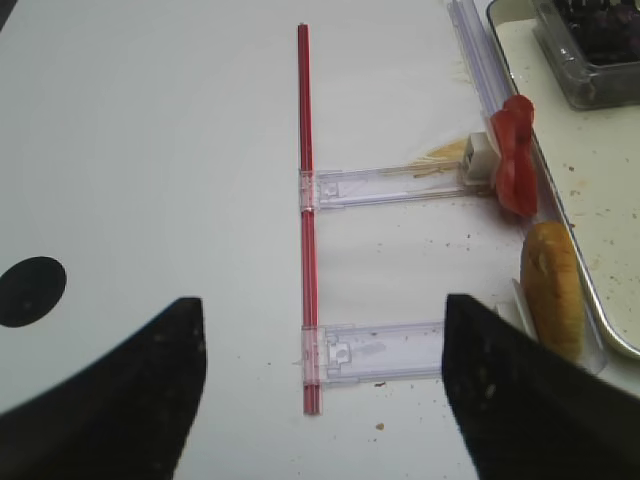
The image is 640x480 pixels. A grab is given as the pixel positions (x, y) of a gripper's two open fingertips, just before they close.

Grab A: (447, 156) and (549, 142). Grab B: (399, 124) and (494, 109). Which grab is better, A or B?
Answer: A

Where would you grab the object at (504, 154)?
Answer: [[455, 162], [542, 156]]

